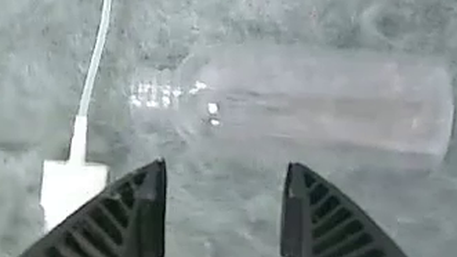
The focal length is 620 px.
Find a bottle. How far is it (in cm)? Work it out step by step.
Position in the image: (373, 107)
Edge pixels: (131, 91), (451, 113)
Size in the image = sqrt((451 - 131)**2 + (113 - 91)**2) = 321 px
Real size ~ 13.3 cm
Distance from the camera = focal length * real size / size in the image = 620 * 13.3 / 321 = 25.7 cm
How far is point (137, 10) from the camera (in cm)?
25.8
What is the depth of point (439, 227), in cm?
25.1
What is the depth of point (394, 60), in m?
0.261
